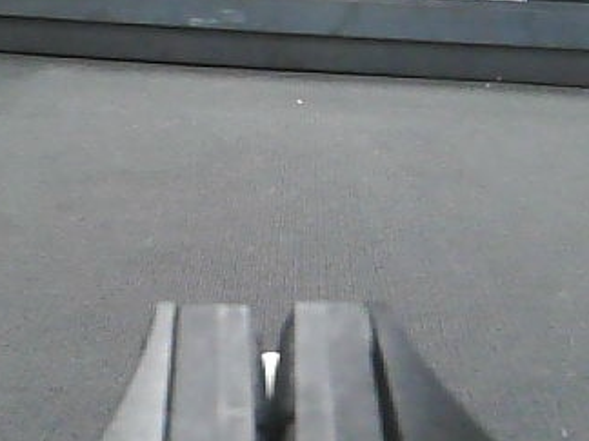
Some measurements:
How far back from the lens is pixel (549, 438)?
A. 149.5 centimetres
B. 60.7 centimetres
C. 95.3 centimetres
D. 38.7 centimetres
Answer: D
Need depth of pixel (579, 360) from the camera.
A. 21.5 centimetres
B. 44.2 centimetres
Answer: B
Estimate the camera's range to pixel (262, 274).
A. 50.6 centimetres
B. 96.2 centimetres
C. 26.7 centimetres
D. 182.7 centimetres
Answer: A
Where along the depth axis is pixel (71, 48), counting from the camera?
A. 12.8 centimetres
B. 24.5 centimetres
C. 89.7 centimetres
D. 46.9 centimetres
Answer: C
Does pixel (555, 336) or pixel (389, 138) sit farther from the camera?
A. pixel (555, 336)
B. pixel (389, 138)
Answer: B
